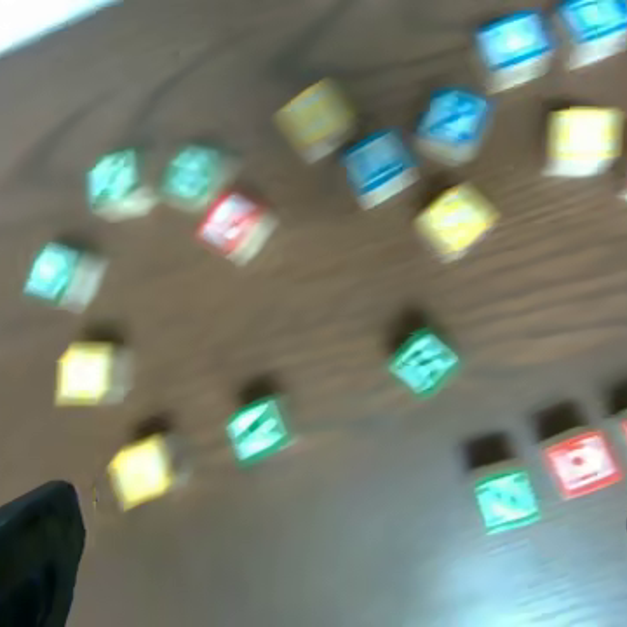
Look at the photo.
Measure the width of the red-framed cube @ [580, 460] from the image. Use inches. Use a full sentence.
The red-framed cube @ [580, 460] is roughly 1.3 inches across.
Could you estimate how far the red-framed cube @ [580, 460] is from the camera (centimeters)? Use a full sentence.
Seen from the camera, the red-framed cube @ [580, 460] lies at a depth of 30.8 centimeters.
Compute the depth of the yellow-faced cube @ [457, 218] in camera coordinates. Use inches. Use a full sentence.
The yellow-faced cube @ [457, 218] appears at a camera distance of 13.0 inches.
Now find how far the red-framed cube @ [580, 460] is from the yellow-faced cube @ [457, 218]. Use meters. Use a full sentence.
The direct distance between the yellow-faced cube @ [457, 218] and the red-framed cube @ [580, 460] works out to 0.152 meters.
